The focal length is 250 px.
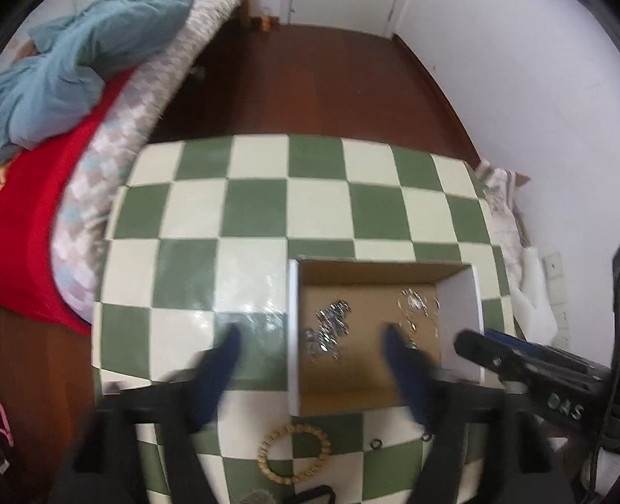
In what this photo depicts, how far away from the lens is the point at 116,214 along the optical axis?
255 mm

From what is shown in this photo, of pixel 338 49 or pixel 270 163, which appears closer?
pixel 270 163

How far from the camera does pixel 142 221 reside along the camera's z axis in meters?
0.257

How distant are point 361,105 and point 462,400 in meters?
1.240

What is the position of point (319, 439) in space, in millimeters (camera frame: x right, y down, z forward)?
(10, 191, 202)

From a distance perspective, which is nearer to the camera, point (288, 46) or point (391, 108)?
point (391, 108)

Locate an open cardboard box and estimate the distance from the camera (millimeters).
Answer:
[459,305], 224 millimeters

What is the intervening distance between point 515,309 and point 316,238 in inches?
24.22

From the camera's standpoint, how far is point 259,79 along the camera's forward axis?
102.9 cm

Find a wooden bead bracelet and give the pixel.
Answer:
(295, 454)

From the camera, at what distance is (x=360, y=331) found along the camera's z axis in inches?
9.65

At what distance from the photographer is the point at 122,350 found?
0.204 m

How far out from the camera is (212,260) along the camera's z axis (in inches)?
9.95

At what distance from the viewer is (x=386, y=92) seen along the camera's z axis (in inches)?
43.70

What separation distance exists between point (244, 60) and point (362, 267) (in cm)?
149.9

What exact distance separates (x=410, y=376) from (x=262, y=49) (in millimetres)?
1738

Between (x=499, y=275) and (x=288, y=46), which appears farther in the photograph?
(x=288, y=46)

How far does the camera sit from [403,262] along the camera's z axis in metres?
0.202

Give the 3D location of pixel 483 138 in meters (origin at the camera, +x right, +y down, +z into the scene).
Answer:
(0.803, -0.534, 0.865)
